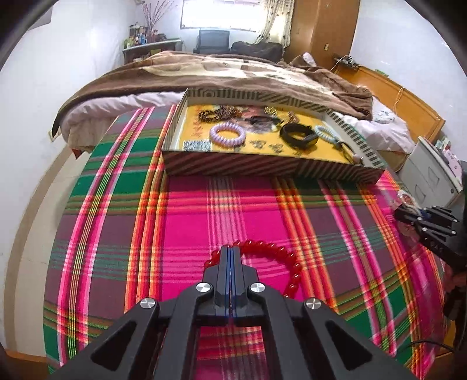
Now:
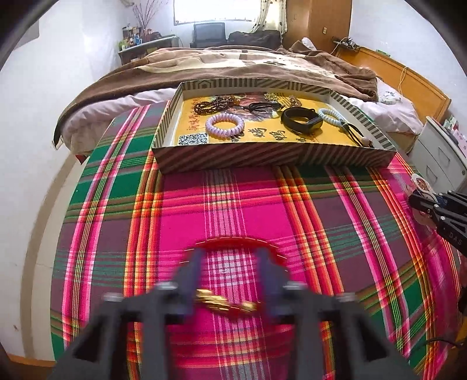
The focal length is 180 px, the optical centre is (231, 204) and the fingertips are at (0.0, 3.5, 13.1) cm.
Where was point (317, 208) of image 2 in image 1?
[310, 216]
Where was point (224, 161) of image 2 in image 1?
[227, 169]
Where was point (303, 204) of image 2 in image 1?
[298, 212]
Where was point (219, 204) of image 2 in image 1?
[221, 208]
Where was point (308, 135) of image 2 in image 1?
[304, 150]
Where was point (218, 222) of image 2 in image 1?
[220, 223]
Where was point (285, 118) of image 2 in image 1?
[283, 133]
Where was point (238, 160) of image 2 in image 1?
[240, 169]
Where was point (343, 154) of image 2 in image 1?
[335, 170]
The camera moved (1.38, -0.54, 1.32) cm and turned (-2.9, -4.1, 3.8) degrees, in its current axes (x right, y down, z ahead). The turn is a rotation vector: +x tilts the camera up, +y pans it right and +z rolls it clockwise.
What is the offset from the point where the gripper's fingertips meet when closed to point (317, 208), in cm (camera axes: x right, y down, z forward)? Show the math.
Same point in image 1: (310, 216)
Lens distortion: small
With the camera's turn undone = (310, 216) rotated by (2.9, 4.1, -3.8) degrees = (326, 201)
Shift in x = 326 - 317 = 9 px, too small to triangulate
Depth ≈ 15.7 cm
Right of the camera ≈ 8.3 cm
Down from the camera ≈ 0.4 cm
From the fingertips = (right, down, depth) - fingertips = (8.3, 0.4, 15.7) - (0.0, 3.5, 13.1) = (8.3, -3.1, 2.6) cm
Between the fingers? no
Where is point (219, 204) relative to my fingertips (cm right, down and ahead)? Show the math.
Same point in image 1: (221, 208)
Lens distortion: small
With the camera's turn undone = (221, 208) rotated by (2.9, 4.1, -3.8) degrees = (234, 199)
Shift in x = 234 - 219 = 15 px
Pixels from centre = 234 - 231 = 3 px
Depth = (focal length · move right - pixels from centre · move ahead) / shift = (180 · 1.38 - 3 · 1.32) / 15 = (248.4 - 3.96) / 15 = 244.44 / 15 = 16.3 cm
Right of the camera = (x - centre x) · depth / focal length = (219 - 231) · 16.3 / 180 = -1.1 cm
Down from the camera = (y - centre y) · depth / focal length = (204 - 204) · 16.3 / 180 = 0.0 cm
From the fingertips = (right, down, depth) - fingertips = (-1.1, 0.0, 16.3) - (0.0, 3.5, 13.1) = (-1.1, -3.5, 3.2) cm
Between the fingers? no
